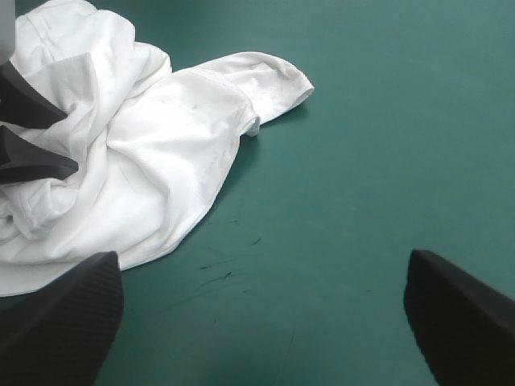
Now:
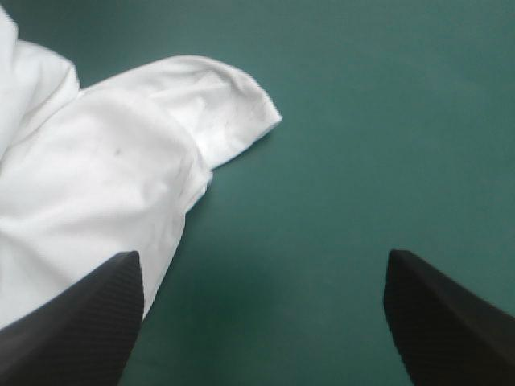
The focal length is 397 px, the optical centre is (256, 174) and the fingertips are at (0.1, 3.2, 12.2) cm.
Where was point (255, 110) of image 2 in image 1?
[294, 85]
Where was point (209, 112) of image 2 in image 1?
[261, 89]
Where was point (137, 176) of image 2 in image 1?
[207, 120]
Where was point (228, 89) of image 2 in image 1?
[275, 74]
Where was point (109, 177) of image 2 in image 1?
[187, 121]
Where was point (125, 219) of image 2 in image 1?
[197, 145]
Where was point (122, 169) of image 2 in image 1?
[197, 117]
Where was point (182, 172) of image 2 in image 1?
[238, 114]
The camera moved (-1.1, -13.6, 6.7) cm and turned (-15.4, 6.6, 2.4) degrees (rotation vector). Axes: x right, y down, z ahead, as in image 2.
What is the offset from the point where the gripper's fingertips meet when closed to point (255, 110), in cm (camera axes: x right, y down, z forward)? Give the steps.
Match in image 1: (294, 85)
Lens distortion: small
Without the rotation = (294, 85) rotated by (15.4, -6.6, -2.4) degrees = (243, -38)
Disparity in y = -38 - 110 = -148 px
Pixels from centre = -38 - 174 = -212 px
Depth = (focal length × move down - pixels from centre × move ahead) / disparity = (397 × (-13.6) - (-212) × 6.7) / (-148) = (-5399.2 - (-1420.4)) / (-148) = -3978.8 / (-148) = 26.9 cm
Right of the camera = (x - centre x) × depth / focal length = (255 - 256) × 26.9 / 397 = -0.1 cm
Down from the camera = (y - centre y) × depth / focal length = (110 - 174) × 26.9 / 397 = -4.3 cm
Offset = (right, down, depth) - fingertips = (-0.1, -4.3, 26.9) - (0.1, 3.2, 12.2) = (-0.2, -7.5, 14.7) cm
If I closed now, would that point be between the fingertips? no
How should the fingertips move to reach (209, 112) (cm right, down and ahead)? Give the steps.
Match in image 1: (261, 89)
Lens distortion: small
Without the rotation = (261, 89) rotated by (15.4, -6.6, -2.4) degrees = (207, -33)
Disparity in y = -33 - 112 = -145 px
Pixels from centre = -33 - 174 = -207 px
Depth = (focal length × move down - pixels from centre × move ahead) / disparity = (397 × (-13.6) - (-207) × 6.7) / (-145) = (-5399.2 - (-1386.9)) / (-145) = -4012.3 / (-145) = 27.7 cm
Right of the camera = (x - centre x) × depth / focal length = (209 - 256) × 27.7 / 397 = -3.3 cm
Down from the camera = (y - centre y) × depth / focal length = (112 - 174) × 27.7 / 397 = -4.3 cm
Offset = (right, down, depth) - fingertips = (-3.3, -4.3, 27.7) - (0.1, 3.2, 12.2) = (-3.4, -7.5, 15.5) cm
If I closed now, would that point be between the fingertips? no
